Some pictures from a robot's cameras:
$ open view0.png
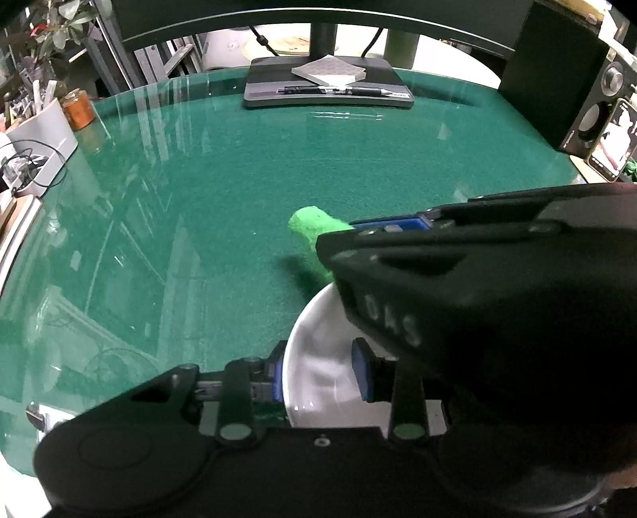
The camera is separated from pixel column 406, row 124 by 11.6 inches.
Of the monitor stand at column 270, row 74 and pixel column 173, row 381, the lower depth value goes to pixel column 173, row 381.
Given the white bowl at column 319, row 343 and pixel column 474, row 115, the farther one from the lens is pixel column 474, row 115.
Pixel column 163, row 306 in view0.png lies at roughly 6.9 inches from the camera.
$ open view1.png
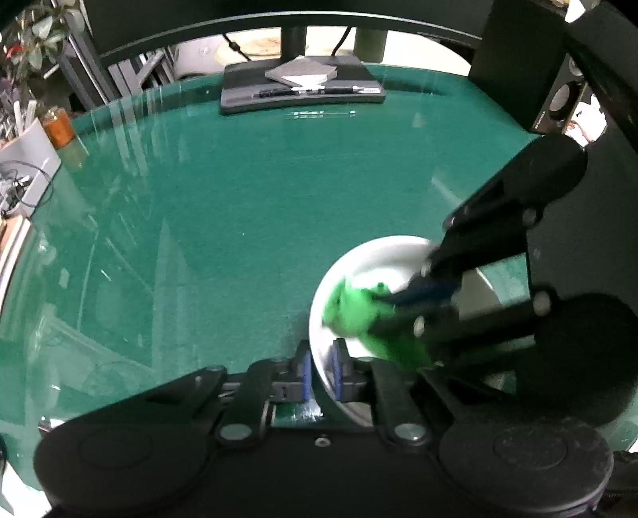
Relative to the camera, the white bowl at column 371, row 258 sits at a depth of 6.4 inches.
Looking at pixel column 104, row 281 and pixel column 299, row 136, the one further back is pixel column 299, row 136.
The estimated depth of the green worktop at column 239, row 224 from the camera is 8.8 inches.
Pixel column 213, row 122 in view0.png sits 10.9 inches from the camera.
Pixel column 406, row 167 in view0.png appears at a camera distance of 10.1 inches.
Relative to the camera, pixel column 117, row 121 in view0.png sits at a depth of 11.4 inches.
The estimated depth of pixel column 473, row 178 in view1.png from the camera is 10.8 inches.
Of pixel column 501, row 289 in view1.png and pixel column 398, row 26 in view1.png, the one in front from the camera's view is pixel column 501, row 289 in view1.png.
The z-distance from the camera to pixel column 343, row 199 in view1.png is 9.5 inches.
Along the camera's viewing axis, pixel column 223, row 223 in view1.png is 8.7 inches out.
